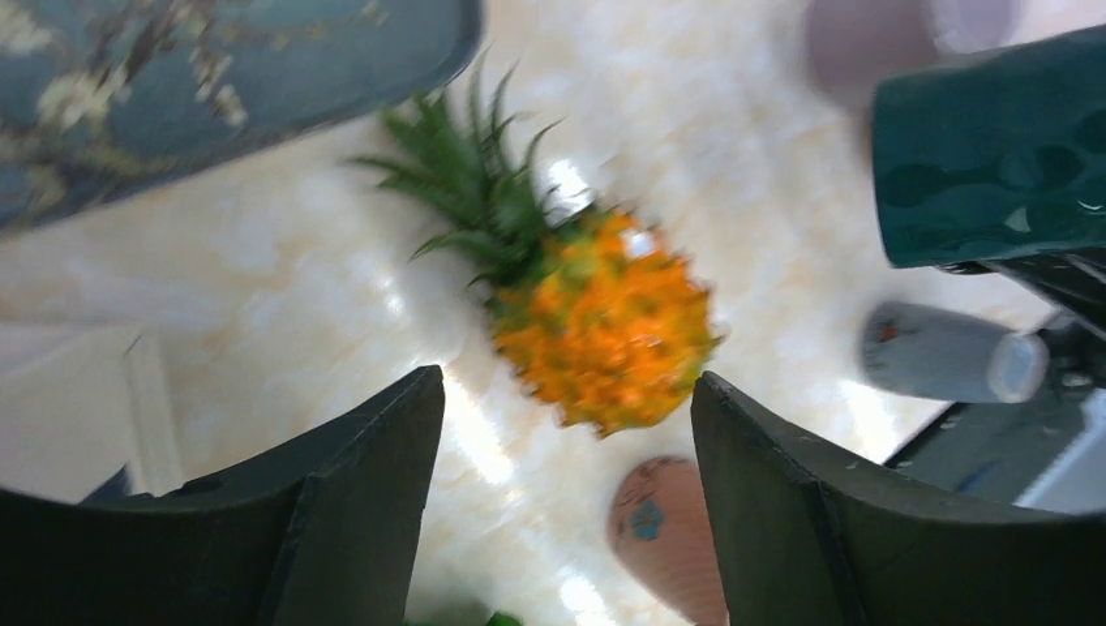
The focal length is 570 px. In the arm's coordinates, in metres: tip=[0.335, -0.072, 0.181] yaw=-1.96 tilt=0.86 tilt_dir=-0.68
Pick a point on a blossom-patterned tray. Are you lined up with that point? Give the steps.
Blossom-patterned tray: at (155, 85)
Spot straight below the gripper: (462, 331)
Error right in the image ≈ -0.137 m
Error up in the image ≈ 0.112 m
Image right, in the arm's axes = (cos(yaw), sin(yaw)) = (cos(-1.96), sin(-1.96)) = (-0.379, -0.925)
Image up, in the arm's axes = (-sin(yaw), cos(yaw)) = (0.925, -0.379)
Move = error right · image right + error up · image up = -0.137 · (-0.379, -0.925) + 0.112 · (0.925, -0.379) = (0.156, 0.084) m
Target = tip + move = (0.335, -0.072) + (0.156, 0.084) = (0.491, 0.012) m
Distance to move = √(0.156² + 0.084²) = 0.177 m
Lined up (within 0.02 m)? 0.177 ≥ 0.02, so no
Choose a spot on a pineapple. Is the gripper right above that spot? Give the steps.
Pineapple: at (604, 339)
Spot straight below the gripper: (462, 331)
Error right in the image ≈ 0.045 m
Error up in the image ≈ 0.003 m
Image right, in the arm's axes = (cos(yaw), sin(yaw)) = (cos(-1.96), sin(-1.96)) = (-0.379, -0.925)
Image up, in the arm's axes = (-sin(yaw), cos(yaw)) = (0.925, -0.379)
Move = error right · image right + error up · image up = 0.045 · (-0.379, -0.925) + 0.003 · (0.925, -0.379) = (-0.014, -0.043) m
Target = tip + move = (0.335, -0.072) + (-0.014, -0.043) = (0.321, -0.115) m
Distance to move = √((-0.014)² + (-0.043)²) = 0.045 m
Lined up (within 0.02 m)? 0.045 ≥ 0.02, so no
